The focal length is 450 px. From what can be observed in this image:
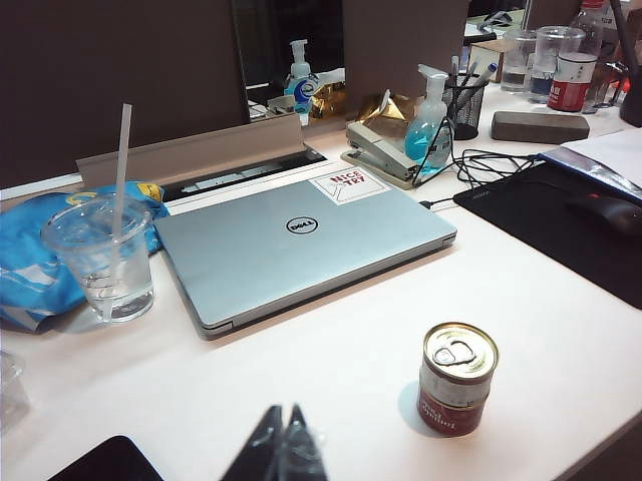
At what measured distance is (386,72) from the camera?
0.894 m

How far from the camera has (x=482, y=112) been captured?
0.960 meters

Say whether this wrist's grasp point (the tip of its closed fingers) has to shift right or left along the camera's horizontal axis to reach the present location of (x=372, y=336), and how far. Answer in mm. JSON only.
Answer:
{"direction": "right", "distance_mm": 51}

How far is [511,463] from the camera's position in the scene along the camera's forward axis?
0.340 meters

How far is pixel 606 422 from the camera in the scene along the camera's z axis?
36.5 centimetres

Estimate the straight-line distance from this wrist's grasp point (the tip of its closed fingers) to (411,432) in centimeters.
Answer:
29.9

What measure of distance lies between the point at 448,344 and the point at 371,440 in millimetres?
97

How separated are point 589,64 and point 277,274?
0.784 m

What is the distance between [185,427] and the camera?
0.369 metres

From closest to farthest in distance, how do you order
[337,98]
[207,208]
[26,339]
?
[26,339] → [207,208] → [337,98]

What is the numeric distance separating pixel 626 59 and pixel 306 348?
852mm

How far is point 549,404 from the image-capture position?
0.380m

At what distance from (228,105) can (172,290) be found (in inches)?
15.38

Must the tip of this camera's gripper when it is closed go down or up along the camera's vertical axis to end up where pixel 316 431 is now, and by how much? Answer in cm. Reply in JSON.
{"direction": "down", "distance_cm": 11.3}

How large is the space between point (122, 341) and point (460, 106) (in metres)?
0.669

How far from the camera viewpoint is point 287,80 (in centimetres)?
102.5

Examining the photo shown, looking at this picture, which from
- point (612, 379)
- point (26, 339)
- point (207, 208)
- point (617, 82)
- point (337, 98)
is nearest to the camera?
point (612, 379)

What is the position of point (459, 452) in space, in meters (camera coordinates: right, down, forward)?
(0.099, 0.160, 0.347)

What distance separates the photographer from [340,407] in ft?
1.249

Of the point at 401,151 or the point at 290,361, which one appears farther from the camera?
the point at 401,151

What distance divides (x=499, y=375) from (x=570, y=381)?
0.060m

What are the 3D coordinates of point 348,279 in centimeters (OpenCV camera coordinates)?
(2.1, 4.1, 49.9)

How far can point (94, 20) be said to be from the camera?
62.9 cm

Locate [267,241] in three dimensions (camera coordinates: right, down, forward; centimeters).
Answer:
(-7.5, -0.1, 54.6)

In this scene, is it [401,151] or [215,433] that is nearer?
[215,433]

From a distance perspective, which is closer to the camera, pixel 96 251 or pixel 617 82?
pixel 96 251

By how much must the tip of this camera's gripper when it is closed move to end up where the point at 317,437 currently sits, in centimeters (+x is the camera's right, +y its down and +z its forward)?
(0.0, 11.6, 26.5)
